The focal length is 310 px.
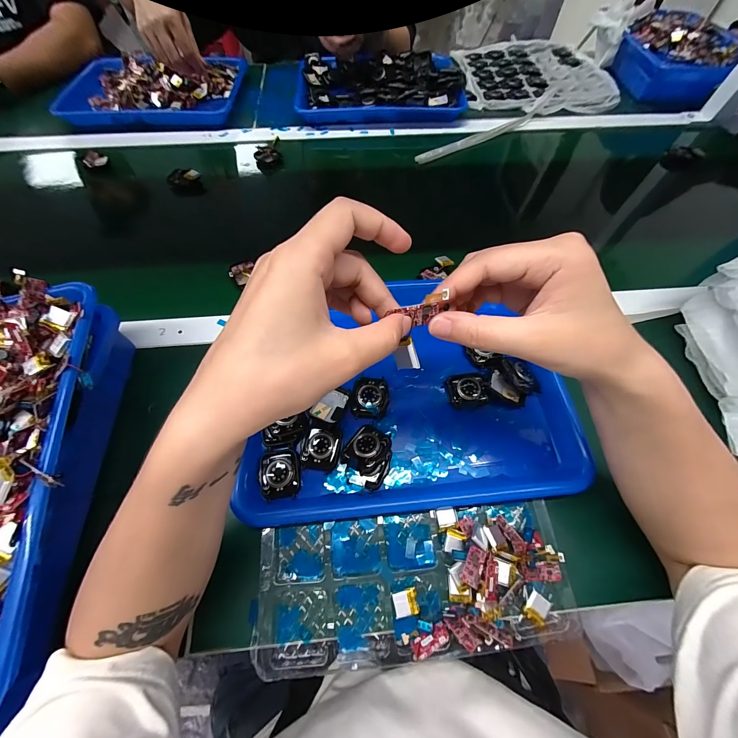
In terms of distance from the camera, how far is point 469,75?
2.244ft

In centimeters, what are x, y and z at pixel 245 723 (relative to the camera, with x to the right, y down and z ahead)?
(-14.0, 40.1, 35.2)

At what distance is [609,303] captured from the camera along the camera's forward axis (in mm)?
171

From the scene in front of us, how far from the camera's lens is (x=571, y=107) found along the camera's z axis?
629mm

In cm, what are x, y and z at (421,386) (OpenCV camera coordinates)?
(5.8, 1.9, 34.0)

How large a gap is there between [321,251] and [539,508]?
0.992 feet

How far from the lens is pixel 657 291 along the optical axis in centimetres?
39.4

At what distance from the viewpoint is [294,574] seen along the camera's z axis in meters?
0.278

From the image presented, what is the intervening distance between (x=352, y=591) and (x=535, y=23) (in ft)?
8.426

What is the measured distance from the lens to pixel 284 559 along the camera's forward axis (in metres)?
0.284

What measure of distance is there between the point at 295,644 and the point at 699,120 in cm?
108.2

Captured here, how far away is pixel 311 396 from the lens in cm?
14.0

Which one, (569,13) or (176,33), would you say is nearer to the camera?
(176,33)

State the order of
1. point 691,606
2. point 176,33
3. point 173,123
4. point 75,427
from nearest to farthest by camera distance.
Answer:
1. point 691,606
2. point 75,427
3. point 176,33
4. point 173,123

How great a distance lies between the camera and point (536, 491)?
0.292 meters

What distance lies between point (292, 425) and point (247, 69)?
2.784 ft

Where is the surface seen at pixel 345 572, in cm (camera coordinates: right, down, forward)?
(-2.0, 18.0, 27.3)

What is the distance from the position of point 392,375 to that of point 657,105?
2.771 feet

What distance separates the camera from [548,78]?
0.679 metres

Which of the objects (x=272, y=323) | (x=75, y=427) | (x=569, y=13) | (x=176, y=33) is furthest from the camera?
(x=569, y=13)

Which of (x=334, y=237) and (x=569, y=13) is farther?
(x=569, y=13)

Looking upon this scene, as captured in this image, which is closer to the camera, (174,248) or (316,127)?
(316,127)

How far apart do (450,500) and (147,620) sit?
0.239 meters
